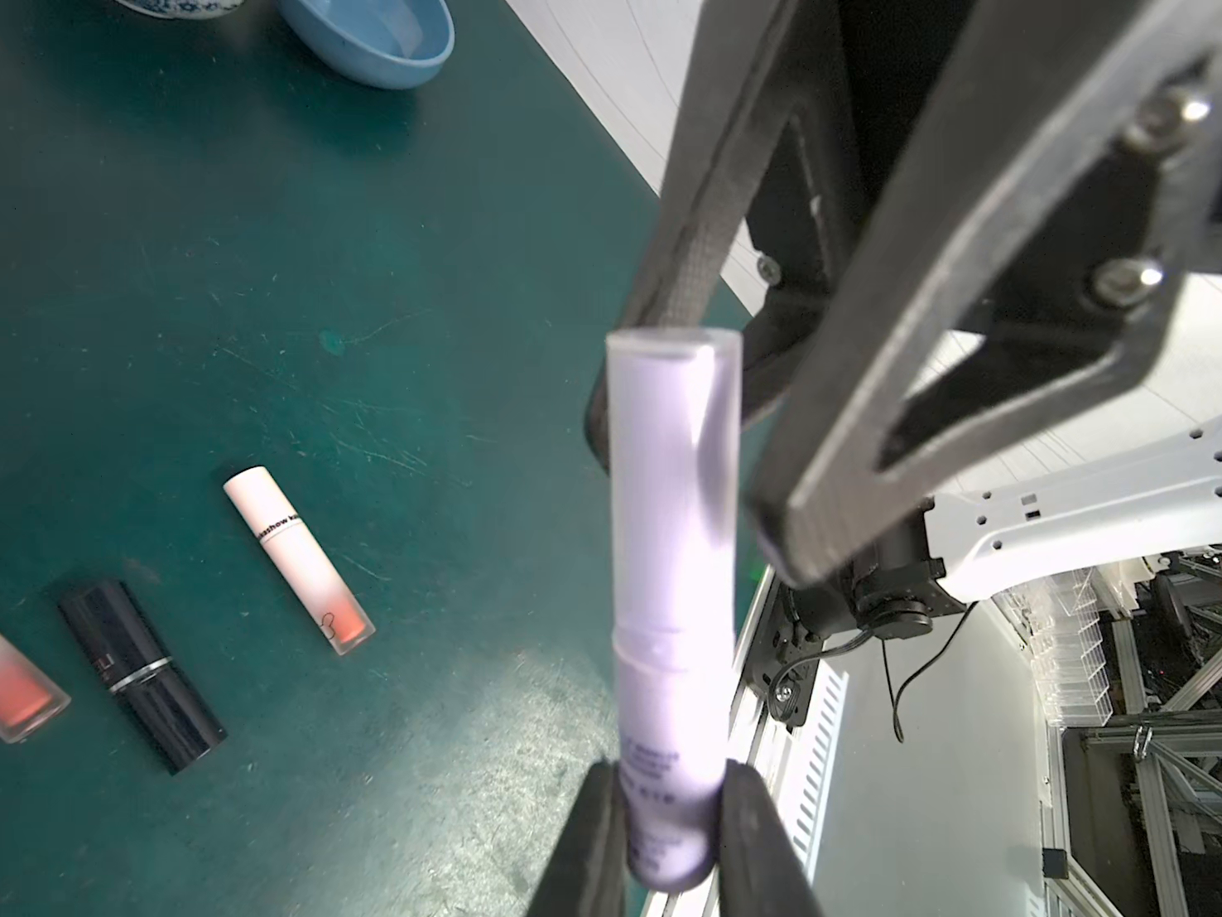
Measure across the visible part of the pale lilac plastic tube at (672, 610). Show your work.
Real size ≈ 1.6 cm
Edge pixels: (614, 610), (732, 610)
Size in pixels = 732 - 614 = 118 px
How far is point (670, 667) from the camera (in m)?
0.076
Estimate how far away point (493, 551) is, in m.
0.339
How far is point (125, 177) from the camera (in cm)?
27.4
